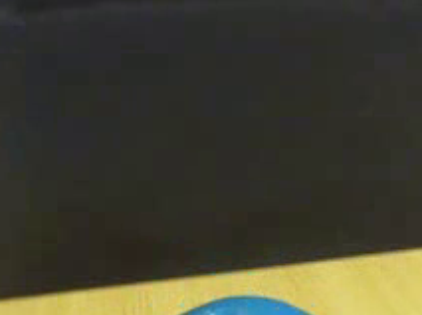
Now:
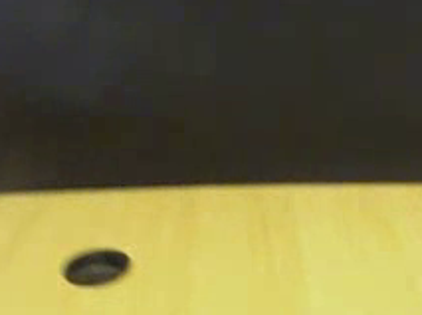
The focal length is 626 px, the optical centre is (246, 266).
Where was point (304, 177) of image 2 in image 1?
[157, 272]
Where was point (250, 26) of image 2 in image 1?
[82, 145]
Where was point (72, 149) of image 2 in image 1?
out of view
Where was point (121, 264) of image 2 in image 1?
out of view
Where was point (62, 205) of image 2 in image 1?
out of view
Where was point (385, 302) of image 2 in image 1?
out of view
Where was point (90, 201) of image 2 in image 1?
out of view
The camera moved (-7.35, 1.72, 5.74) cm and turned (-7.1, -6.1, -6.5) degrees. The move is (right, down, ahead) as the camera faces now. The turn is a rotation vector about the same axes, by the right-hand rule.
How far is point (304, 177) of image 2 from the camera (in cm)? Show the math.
In image 1: (157, 272)
Lens distortion: too large to triangulate
Depth by eye: about 58.4 cm
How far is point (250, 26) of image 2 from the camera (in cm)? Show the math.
In image 1: (82, 145)
Lens distortion: too large to triangulate
Depth by eye: about 46.5 cm
